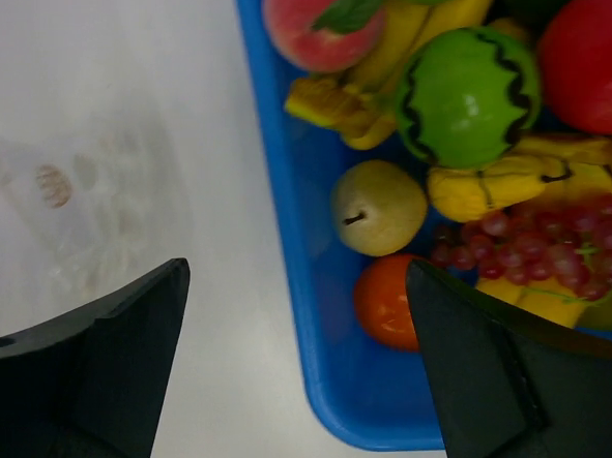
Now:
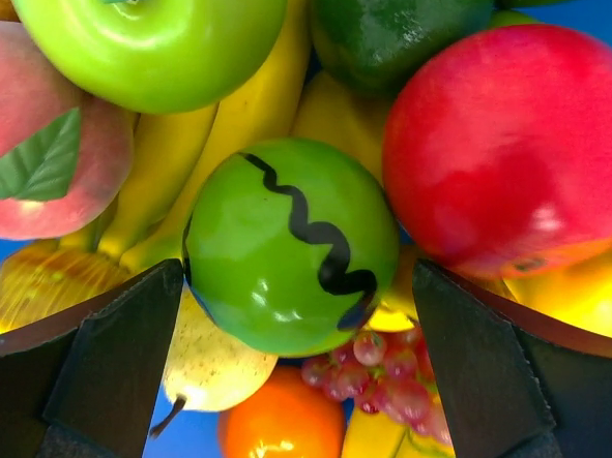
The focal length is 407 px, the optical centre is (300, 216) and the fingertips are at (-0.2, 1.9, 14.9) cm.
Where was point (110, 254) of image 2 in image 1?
[350, 94]
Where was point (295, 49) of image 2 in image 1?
out of view
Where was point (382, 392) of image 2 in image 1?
[505, 257]
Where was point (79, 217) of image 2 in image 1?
[352, 54]
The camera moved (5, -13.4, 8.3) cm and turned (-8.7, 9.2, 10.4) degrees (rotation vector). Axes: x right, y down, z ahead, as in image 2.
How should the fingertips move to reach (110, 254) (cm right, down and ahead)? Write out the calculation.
In image 1: (350, 94)
Lens distortion: small
Corrected for the turn = (350, 94) rotated by (8.7, -9.2, -10.4) degrees = (256, 22)
Disparity in y = 22 - 254 = -232 px
Pixels from centre = 22 - 216 = -194 px
Depth = (focal length · move down - pixels from centre · move ahead) / disparity = (407 · (-13.4) - (-194) · 8.3) / (-232) = (-5453.8 - (-1610.2)) / (-232) = -3843.6 / (-232) = 16.6 cm
Right of the camera = (x - centre x) · depth / focal length = (110 - 300) · 16.6 / 407 = -7.7 cm
Down from the camera = (y - centre y) · depth / focal length = (254 - 216) · 16.6 / 407 = 1.5 cm
Offset = (right, down, depth) - fingertips = (-7.7, 1.5, 16.6) - (-0.2, 1.9, 14.9) = (-7.5, -0.4, 1.7) cm
Between the fingers? no
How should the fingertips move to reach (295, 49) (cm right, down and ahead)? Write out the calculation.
In image 1: out of view, so can't triangulate
Estimated depth ≈ 17.0 cm
Right of the camera = (x - centre x) · depth / focal length = (295 - 300) · 17.0 / 407 = -0.2 cm
Down from the camera = (y - centre y) · depth / focal length = (49 - 216) · 17.0 / 407 = -7.0 cm
Offset = (right, down, depth) - fingertips = (-0.2, -7.0, 17.0) - (-0.2, 1.9, 14.9) = (0.0, -8.9, 2.1) cm
Between the fingers? no
